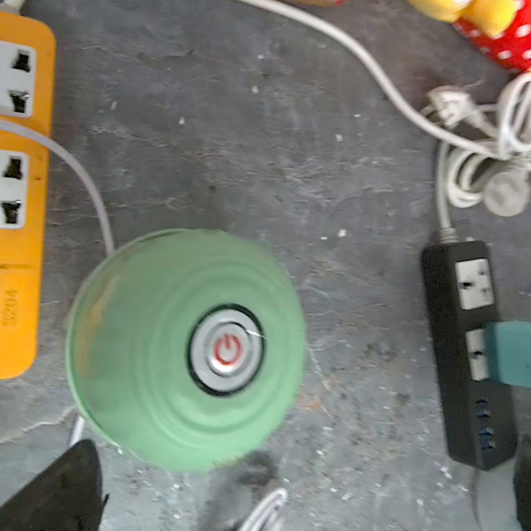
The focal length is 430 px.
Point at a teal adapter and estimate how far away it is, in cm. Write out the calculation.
Position in the image: (522, 344)
Edges: (524, 322), (524, 387)
Size in the image = 387 − 322 = 65 px
Physical size ≈ 4.3 cm
Depth = focal length × physical size / size in the image = 430 × 4.3 / 65 = 28.4 cm
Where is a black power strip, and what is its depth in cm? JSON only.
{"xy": [475, 400], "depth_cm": 32.2}
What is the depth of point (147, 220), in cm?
25.3
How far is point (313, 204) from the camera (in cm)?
31.1
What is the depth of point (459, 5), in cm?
33.4
